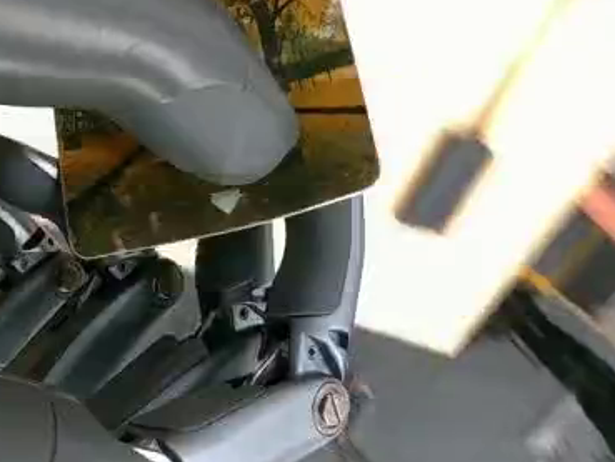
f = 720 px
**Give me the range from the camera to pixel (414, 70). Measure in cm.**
41.9

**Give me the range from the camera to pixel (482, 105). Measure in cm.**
48.0

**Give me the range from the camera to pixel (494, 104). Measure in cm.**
48.4

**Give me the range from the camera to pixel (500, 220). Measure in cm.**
57.9

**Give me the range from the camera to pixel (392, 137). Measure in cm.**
44.2

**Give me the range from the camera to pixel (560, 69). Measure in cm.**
50.7

